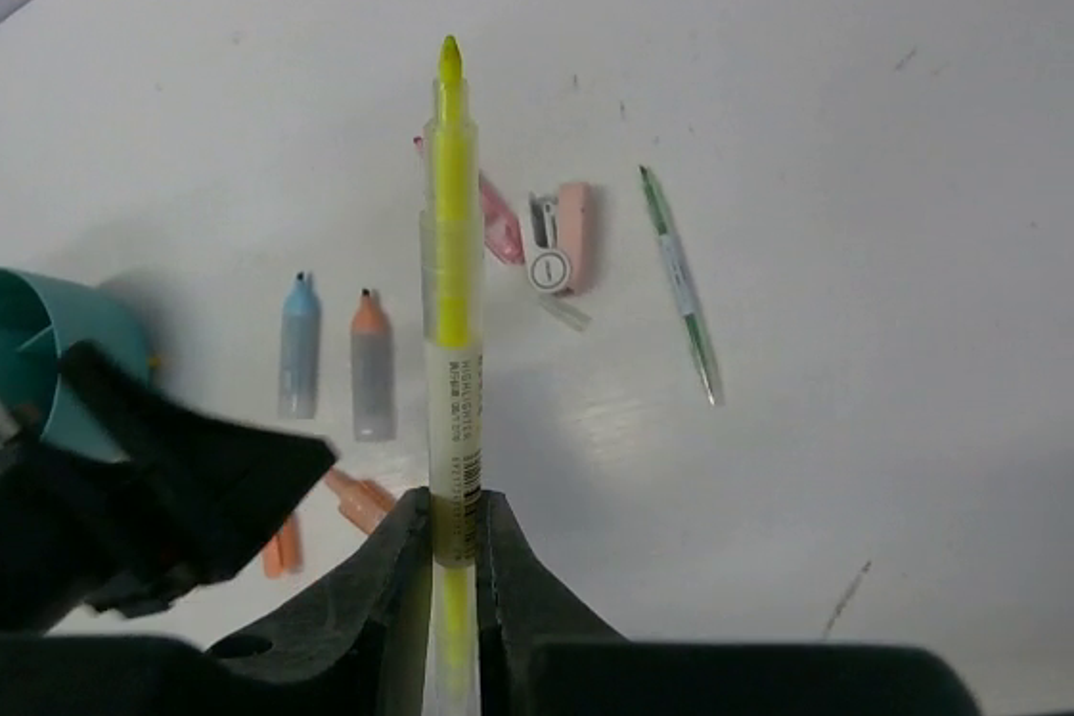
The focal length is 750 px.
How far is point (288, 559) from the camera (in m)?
0.524
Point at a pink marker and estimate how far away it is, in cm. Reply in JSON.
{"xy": [502, 236], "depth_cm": 46.3}
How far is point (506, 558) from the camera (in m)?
0.106
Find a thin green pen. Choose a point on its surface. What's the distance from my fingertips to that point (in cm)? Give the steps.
Where the fingertips would meet: pixel (454, 510), depth ≈ 14.9 cm
Thin green pen: pixel (661, 213), depth ≈ 43.1 cm
Ahead = object depth − fingertip depth = 43.1 − 14.9 = 28.2 cm
Right of the fingertips ≈ 10.8 cm
Down from the fingertips ≈ -13.4 cm
Straight-line distance = √(ahead² + right² + down²) = √(28.2² + 10.8² + (-13.4)²) = 33.0 cm
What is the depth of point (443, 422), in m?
0.131
